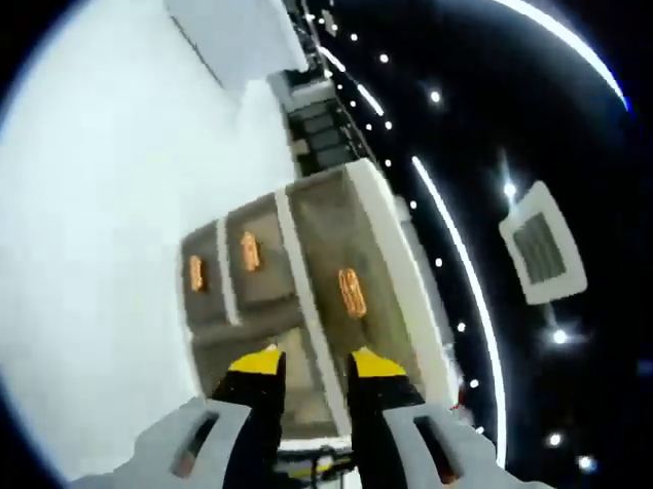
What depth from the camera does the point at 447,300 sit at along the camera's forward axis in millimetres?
4166

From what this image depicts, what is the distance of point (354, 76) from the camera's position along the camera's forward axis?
14.144 feet

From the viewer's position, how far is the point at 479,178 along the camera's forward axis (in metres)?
2.280

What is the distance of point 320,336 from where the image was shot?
6.06 inches

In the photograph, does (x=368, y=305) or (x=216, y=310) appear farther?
(x=216, y=310)

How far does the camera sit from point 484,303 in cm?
264.4

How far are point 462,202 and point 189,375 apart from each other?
3.573 meters

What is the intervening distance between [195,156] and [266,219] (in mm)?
227

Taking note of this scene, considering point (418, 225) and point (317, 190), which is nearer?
point (317, 190)

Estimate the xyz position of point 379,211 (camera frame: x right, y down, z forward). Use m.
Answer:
(0.043, -0.027, 0.172)

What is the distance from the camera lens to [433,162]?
3251mm

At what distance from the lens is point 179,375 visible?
14.7cm

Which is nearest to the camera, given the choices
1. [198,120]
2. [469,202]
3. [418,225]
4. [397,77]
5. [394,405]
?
[394,405]

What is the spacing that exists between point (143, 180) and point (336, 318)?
25.5cm

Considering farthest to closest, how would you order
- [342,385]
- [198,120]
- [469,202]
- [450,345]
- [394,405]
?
[450,345]
[469,202]
[198,120]
[342,385]
[394,405]

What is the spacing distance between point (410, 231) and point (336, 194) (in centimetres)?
520.4

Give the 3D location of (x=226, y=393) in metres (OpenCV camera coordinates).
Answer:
(-0.038, 0.057, 0.062)

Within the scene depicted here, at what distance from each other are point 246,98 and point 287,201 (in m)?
0.768

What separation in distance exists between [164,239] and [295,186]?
16.1 cm

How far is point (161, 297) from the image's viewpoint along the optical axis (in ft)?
0.554

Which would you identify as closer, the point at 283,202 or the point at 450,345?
the point at 283,202

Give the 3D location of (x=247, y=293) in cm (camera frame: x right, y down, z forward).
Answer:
(-7.0, 4.3, 18.1)

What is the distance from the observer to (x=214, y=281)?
0.194 m
